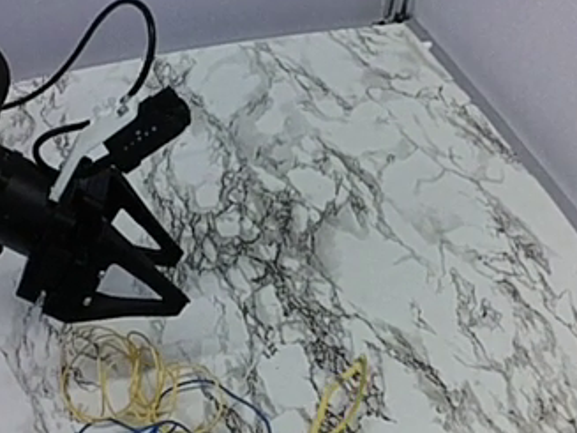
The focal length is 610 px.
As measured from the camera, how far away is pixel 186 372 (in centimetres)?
45.4

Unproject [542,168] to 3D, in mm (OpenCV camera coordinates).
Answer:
(286, -54, 646)

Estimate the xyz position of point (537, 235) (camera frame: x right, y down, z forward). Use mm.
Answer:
(248, 19, 573)

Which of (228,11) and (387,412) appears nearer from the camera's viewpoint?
(387,412)

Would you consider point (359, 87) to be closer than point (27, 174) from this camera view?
No

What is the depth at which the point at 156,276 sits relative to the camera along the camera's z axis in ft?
1.201

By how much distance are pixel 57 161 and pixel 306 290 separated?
0.289m

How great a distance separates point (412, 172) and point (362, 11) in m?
0.365

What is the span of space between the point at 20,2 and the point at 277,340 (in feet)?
1.704

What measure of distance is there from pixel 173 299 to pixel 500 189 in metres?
0.386

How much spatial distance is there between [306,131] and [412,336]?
0.261 metres

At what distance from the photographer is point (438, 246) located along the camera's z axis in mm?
557

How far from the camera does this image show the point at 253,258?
0.532 m

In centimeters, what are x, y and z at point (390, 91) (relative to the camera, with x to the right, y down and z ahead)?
(12.2, -15.0, 71.0)

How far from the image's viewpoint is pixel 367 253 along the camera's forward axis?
1.787 feet

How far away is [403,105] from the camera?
696mm

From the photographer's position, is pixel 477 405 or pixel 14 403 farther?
pixel 477 405

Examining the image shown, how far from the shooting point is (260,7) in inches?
31.82

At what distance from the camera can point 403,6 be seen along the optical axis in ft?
2.840

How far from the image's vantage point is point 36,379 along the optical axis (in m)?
0.436

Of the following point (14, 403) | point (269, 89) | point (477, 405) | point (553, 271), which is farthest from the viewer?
point (269, 89)

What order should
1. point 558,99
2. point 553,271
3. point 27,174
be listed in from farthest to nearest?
point 558,99 > point 553,271 > point 27,174

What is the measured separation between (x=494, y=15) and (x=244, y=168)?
361 millimetres
